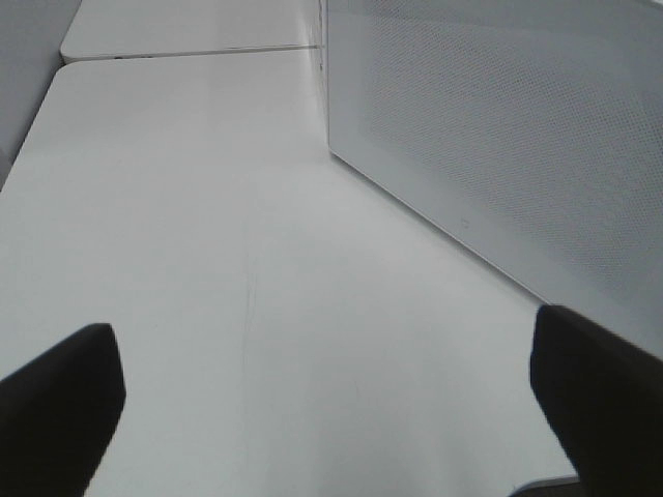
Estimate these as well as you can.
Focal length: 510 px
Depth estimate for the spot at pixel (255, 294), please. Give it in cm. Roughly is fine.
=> 43 cm.
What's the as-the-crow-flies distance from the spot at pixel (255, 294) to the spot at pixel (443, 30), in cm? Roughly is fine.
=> 25 cm.
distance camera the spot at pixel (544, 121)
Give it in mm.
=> 326 mm.
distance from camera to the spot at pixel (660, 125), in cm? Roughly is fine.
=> 27 cm.
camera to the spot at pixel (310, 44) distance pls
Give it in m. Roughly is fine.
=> 0.70 m.
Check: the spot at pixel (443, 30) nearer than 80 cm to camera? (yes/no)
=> Yes.
